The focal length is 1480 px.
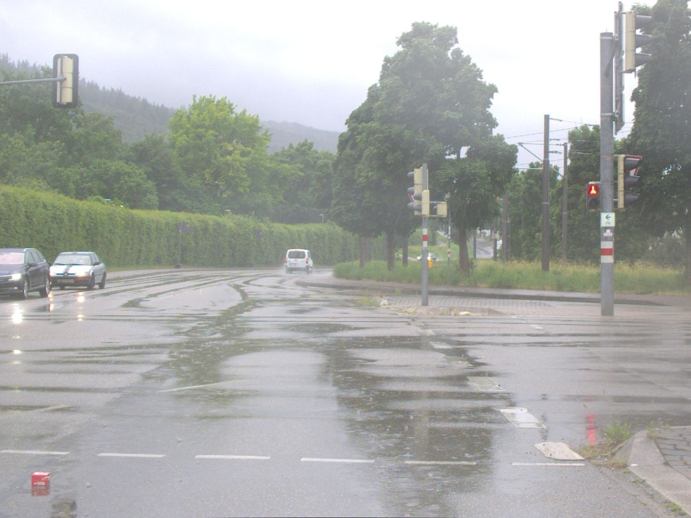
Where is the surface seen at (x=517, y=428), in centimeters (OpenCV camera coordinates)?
(140, 138, 1212)

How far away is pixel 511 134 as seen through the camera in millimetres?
55411

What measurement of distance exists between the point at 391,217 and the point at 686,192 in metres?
20.2

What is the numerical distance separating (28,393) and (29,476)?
16.7 ft

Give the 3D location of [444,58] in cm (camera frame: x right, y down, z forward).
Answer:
(351, -707, 5262)

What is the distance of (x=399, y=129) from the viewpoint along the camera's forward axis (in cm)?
5304

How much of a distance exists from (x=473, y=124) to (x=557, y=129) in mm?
12371

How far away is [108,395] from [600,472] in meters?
6.04

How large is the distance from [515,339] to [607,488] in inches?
540

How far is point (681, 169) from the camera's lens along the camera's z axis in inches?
1895

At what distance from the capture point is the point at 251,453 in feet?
34.5

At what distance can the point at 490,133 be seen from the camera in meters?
52.7

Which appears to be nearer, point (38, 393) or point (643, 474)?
point (643, 474)

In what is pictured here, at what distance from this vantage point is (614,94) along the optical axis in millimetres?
31724

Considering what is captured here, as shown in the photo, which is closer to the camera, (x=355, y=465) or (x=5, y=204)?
(x=355, y=465)

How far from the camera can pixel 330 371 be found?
1694cm

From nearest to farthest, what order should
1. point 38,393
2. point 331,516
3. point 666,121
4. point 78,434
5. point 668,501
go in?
point 331,516 < point 668,501 < point 78,434 < point 38,393 < point 666,121

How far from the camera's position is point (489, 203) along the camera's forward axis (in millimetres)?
54099

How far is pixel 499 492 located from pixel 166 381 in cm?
758

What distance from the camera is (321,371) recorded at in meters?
17.0

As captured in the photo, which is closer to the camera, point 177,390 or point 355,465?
point 355,465

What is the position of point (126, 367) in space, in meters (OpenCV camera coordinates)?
(-2.56, 1.27, 17.32)

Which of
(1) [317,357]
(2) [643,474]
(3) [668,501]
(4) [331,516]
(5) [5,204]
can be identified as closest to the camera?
(4) [331,516]
